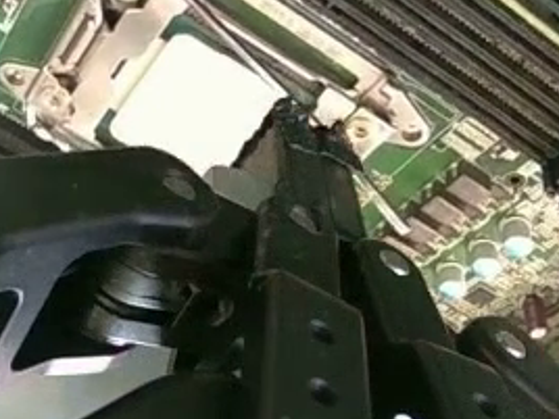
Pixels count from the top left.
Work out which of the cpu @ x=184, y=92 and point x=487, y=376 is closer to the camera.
Point x=487, y=376.
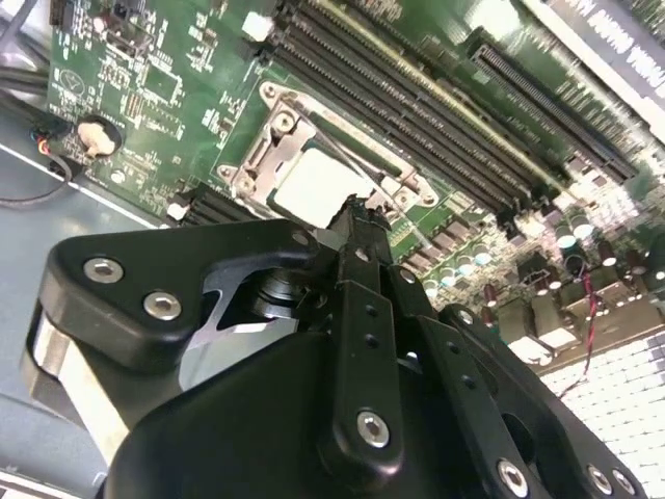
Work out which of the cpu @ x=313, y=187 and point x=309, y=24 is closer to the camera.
Point x=309, y=24.
